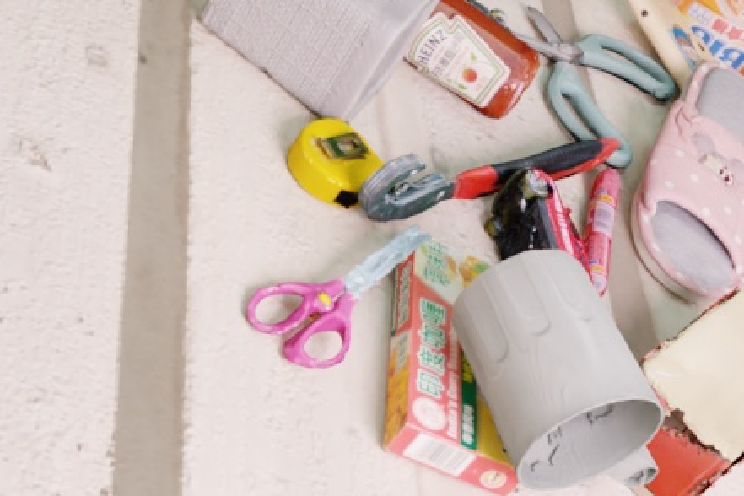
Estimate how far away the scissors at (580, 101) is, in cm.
120.5
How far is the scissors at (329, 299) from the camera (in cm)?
85.5
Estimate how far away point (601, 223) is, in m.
1.05
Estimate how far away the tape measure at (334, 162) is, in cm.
93.0
